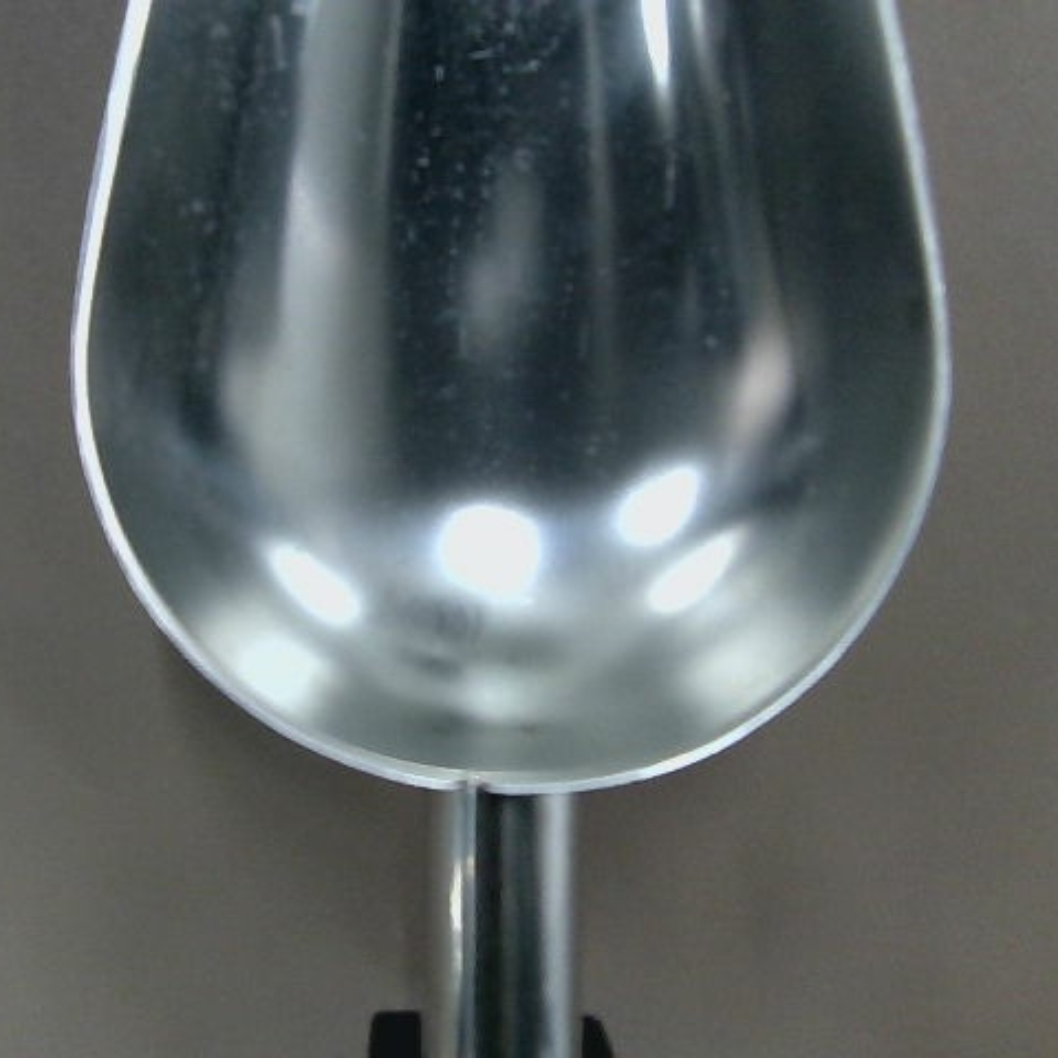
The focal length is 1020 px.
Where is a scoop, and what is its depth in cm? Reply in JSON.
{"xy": [512, 329], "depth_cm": 14.3}
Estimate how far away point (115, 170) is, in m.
0.132
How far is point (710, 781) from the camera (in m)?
0.165
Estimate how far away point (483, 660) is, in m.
0.138
